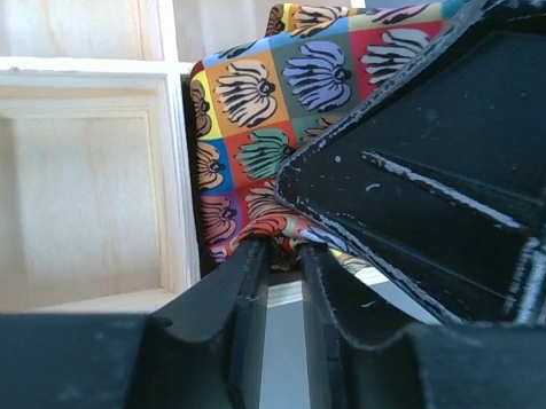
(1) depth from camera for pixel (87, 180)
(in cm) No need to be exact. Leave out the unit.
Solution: 16
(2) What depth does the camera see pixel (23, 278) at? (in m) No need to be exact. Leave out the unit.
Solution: 0.16
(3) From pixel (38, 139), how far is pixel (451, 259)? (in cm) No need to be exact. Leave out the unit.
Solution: 14
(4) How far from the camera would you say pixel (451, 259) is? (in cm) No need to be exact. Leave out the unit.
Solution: 9
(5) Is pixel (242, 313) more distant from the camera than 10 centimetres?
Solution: no
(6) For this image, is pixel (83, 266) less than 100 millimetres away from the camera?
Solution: no
